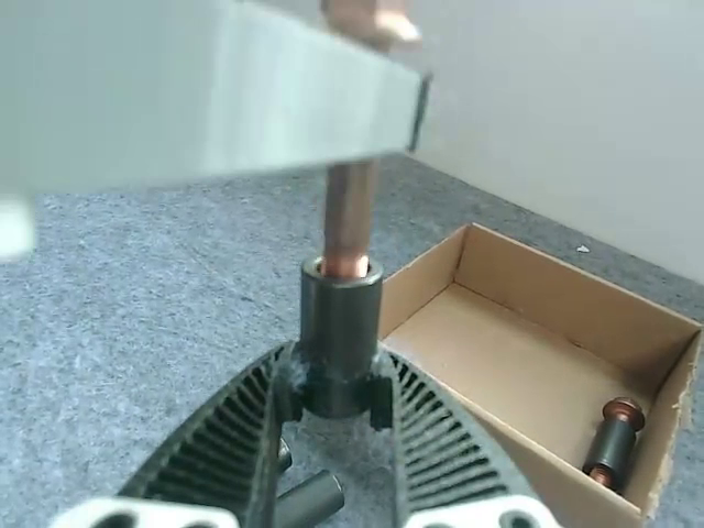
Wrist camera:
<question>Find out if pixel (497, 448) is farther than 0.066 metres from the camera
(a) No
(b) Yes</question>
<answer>b</answer>
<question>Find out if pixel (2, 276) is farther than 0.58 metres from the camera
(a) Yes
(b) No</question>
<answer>b</answer>
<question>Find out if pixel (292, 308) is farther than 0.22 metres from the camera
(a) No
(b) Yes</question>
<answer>b</answer>
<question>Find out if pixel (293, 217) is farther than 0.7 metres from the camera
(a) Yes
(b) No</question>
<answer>b</answer>
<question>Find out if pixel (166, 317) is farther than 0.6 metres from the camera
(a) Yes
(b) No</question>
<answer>b</answer>
